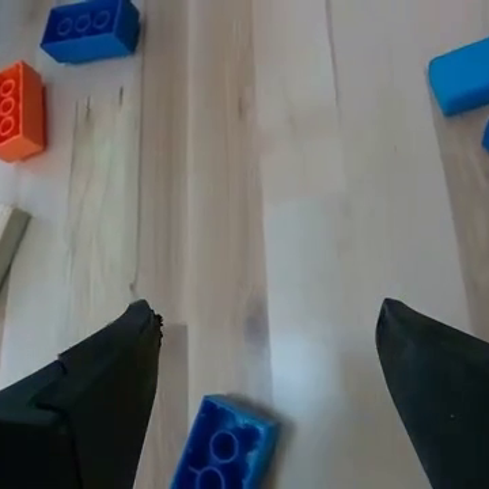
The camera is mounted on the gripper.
To center on the glossy blue moulded plastic brick at 91,29, the arm must translate left.
In the gripper's forward direction, the gap from the tips to the blue block at 232,435 measures five centimetres.
The forward distance from the fingertips along the tool axis to the short orange block at 15,95 is twenty-three centimetres.
Measured along the approach axis, the fingertips are short of the glossy blue moulded plastic brick at 91,29 by twenty-three centimetres.
